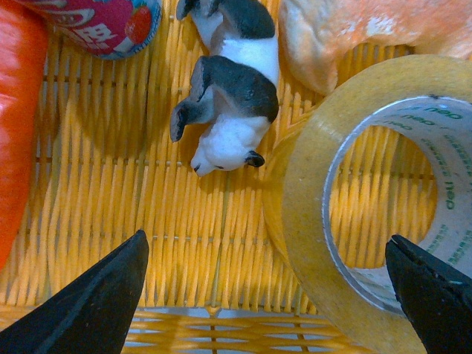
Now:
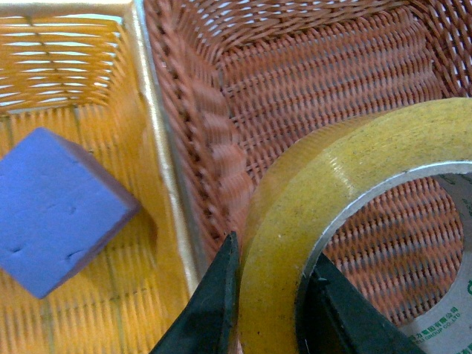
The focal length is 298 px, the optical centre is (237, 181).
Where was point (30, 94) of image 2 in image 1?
out of view
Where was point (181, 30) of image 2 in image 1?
out of view
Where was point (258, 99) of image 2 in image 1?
out of view
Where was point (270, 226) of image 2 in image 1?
moved
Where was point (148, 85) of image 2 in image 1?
out of view
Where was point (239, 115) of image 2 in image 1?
out of view
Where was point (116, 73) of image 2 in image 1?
out of view
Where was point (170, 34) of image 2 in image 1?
out of view
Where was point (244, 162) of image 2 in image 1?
out of view
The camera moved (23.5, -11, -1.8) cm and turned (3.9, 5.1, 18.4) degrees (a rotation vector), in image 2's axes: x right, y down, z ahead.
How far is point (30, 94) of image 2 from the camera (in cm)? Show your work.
Same point in image 1: out of view, so can't triangulate
Depth by eye: about 18.8 cm
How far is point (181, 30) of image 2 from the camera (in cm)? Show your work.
Same point in image 1: out of view, so can't triangulate
Depth by eye: about 16.7 cm
